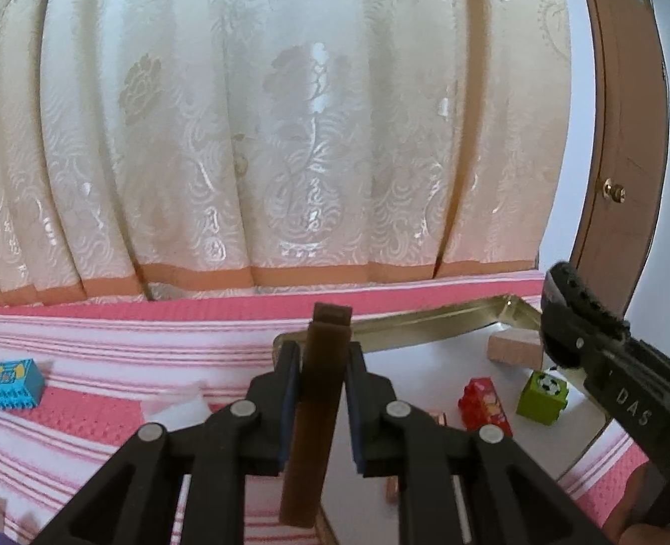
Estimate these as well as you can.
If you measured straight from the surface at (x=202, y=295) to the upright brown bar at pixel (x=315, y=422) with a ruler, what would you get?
0.317 m
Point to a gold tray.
(x=430, y=325)
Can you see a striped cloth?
yep
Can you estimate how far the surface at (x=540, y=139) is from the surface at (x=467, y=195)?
0.175 m
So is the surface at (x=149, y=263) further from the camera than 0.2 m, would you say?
yep
